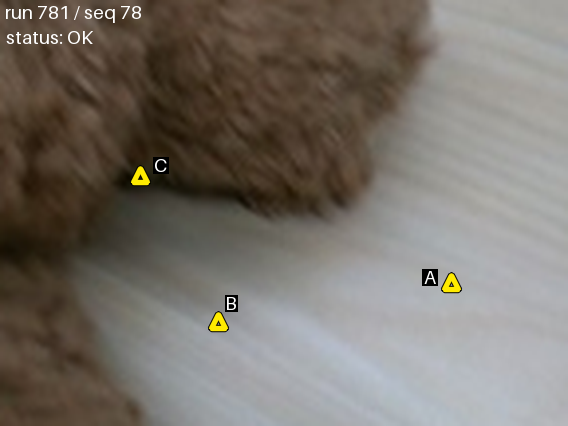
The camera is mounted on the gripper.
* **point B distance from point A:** 2.4 inches.
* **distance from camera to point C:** 9.4 inches.
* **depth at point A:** 9.0 inches.
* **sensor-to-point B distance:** 8.5 inches.
